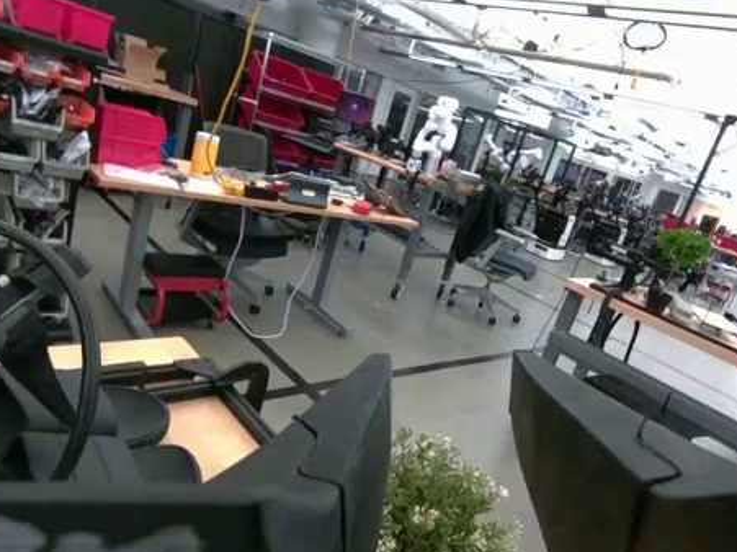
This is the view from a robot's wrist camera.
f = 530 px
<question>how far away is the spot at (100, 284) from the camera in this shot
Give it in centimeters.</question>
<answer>Estimated at 291 centimetres.</answer>
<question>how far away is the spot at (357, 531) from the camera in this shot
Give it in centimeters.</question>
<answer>Estimated at 7 centimetres.</answer>
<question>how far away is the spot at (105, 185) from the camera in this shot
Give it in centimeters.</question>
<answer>Estimated at 211 centimetres.</answer>
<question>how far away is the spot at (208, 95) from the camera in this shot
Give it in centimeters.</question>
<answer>Estimated at 497 centimetres.</answer>
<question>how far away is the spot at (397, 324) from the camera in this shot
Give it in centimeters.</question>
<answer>Estimated at 370 centimetres.</answer>
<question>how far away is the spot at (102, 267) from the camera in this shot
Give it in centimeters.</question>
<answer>Estimated at 310 centimetres.</answer>
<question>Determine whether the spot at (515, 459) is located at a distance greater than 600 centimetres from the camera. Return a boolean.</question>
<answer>False</answer>
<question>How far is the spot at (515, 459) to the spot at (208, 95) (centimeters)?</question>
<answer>~417 centimetres</answer>
